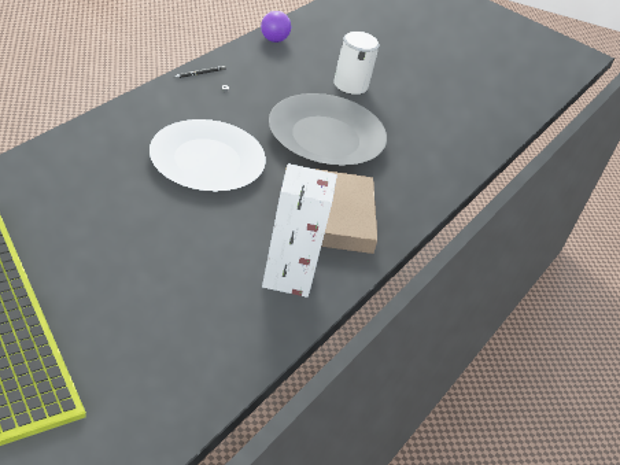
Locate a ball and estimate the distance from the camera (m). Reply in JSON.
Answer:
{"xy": [276, 26], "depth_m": 1.802}

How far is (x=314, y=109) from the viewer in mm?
1664

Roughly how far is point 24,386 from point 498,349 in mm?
1353

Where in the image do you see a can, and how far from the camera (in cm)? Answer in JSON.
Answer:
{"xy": [355, 62], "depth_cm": 169.0}

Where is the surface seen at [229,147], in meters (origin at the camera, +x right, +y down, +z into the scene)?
(-0.148, -0.157, 1.533)

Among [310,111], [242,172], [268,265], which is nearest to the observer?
[268,265]

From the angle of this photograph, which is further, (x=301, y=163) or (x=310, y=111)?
(x=310, y=111)

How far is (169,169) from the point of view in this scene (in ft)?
4.736

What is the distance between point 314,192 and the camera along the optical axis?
1171 mm

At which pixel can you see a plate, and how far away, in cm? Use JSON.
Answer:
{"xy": [207, 155], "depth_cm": 150.3}

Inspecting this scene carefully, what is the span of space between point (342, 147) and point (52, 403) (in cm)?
77.0

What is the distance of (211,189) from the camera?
1416mm

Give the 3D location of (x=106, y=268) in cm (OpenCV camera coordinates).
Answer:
(-31.1, 5.4, 126.3)

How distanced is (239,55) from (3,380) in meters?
0.949

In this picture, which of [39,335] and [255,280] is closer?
[39,335]

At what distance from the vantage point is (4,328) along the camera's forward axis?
112.5cm

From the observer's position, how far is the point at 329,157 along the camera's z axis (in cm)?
156.5

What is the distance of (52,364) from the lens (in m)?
1.095

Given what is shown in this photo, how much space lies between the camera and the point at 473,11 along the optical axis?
213.5 centimetres

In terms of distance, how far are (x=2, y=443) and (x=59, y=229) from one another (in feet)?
1.301
